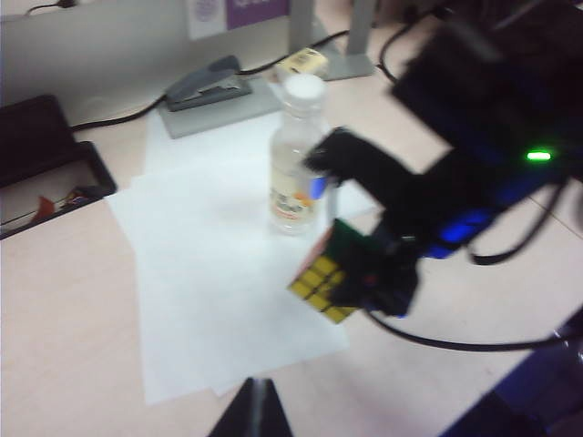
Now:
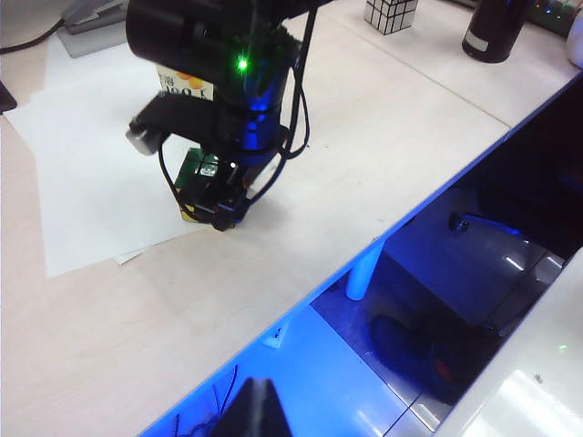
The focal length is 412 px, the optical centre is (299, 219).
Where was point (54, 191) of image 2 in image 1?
[154, 297]
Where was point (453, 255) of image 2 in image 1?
hidden
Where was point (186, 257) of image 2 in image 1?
[286, 395]
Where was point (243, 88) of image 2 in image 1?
moved
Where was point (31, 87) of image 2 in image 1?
[131, 170]
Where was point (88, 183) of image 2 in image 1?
[188, 291]
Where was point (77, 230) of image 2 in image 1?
[177, 348]
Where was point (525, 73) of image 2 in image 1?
out of view
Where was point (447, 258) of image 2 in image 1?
hidden
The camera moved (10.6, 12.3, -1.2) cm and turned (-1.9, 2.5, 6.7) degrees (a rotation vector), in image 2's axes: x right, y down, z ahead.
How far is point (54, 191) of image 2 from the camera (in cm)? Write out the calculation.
Same point in image 1: (154, 297)
Lens distortion: small
Without the rotation = (154, 297) rotated by (1.9, -2.5, -6.7) degrees = (144, 302)
Disparity in y = 302 - 191 = 111 px
Pixels from centre = 302 - 219 = 83 px
Depth = (focal length * move down - pixels from centre * move ahead) / disparity = (412 * 12.3 - 83 * (-1.2)) / 111 = (5067.6 - (-99.6)) / 111 = 5167.2 / 111 = 46.6 cm
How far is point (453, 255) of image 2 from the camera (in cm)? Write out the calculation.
Same point in image 1: hidden, so can't triangulate
Depth by eye ~ 135.6 cm
